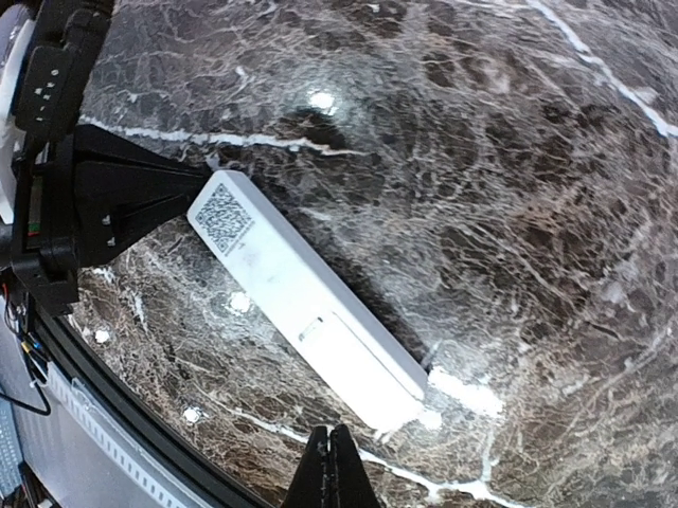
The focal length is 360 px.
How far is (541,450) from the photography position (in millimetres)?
153

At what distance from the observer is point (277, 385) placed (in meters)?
0.203

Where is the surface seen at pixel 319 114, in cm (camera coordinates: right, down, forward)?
(-0.5, -6.9, 17.1)

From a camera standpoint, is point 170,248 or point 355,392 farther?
point 170,248

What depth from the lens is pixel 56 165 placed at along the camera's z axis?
0.410 feet

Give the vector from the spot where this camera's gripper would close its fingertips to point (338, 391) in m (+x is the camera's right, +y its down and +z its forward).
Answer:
(0.004, 0.013, 0.070)

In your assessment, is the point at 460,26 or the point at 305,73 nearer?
the point at 460,26

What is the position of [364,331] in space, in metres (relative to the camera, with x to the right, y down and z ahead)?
(0.016, 0.034, 0.156)

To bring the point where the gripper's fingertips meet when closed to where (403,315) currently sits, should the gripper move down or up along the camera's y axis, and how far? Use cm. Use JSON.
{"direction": "up", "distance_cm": 2.2}

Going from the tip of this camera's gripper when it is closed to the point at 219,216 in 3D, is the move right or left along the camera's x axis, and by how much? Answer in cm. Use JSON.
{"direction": "left", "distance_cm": 5.4}

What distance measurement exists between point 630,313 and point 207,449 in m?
0.285

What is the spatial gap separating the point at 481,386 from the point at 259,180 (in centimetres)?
15.7

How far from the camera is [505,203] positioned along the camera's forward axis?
5.78 inches

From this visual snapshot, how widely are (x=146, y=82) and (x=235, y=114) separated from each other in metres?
0.087

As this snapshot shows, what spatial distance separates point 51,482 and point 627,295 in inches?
30.90

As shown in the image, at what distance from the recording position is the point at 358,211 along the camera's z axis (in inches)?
6.74

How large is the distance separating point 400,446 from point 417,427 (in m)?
0.017

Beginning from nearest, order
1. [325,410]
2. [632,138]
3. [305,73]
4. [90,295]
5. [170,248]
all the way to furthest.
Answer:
[632,138], [305,73], [325,410], [170,248], [90,295]

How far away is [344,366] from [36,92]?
6.38 inches

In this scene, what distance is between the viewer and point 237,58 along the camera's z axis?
0.182m

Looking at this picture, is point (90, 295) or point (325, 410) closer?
point (325, 410)

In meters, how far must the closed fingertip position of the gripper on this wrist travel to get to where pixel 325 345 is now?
0.069

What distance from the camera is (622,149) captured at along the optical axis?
123 mm

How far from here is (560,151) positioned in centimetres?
13.4

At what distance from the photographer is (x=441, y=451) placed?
0.569 feet

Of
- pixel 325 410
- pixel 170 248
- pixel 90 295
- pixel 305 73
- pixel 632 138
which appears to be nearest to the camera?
pixel 632 138

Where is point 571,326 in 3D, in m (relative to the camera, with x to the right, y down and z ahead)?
(0.114, 0.034, 0.142)
